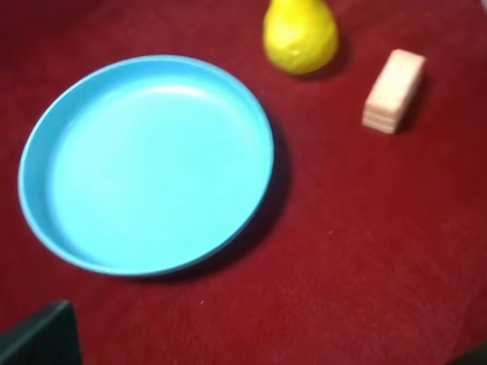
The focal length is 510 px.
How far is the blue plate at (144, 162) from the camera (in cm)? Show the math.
Actual span ~ 21.1 cm
Edges: (19, 165), (273, 165)
Span in pixels = 273 - 19 = 254 px
Distance from the camera = focal length * actual span / span in pixels = 510 * 21.1 / 254 = 42.4 cm
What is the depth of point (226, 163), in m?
0.452
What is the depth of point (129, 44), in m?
0.527
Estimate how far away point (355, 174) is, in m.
0.443
